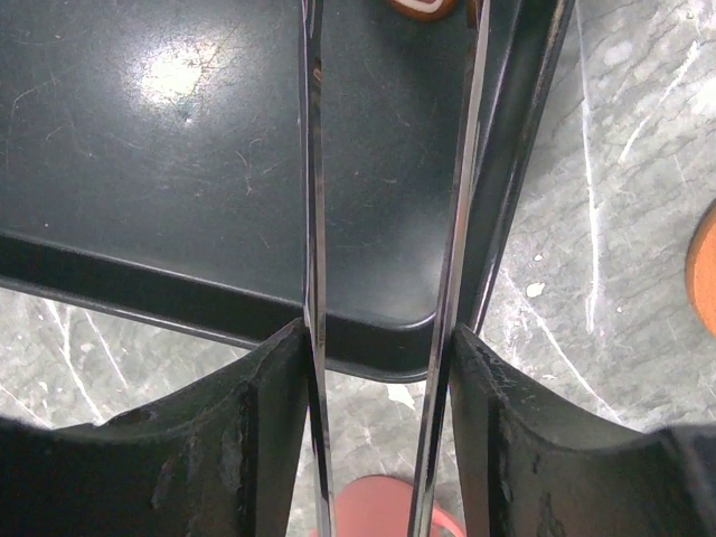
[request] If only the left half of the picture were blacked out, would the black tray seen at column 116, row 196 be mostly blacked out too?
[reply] yes
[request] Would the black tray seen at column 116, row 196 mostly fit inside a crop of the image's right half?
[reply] no
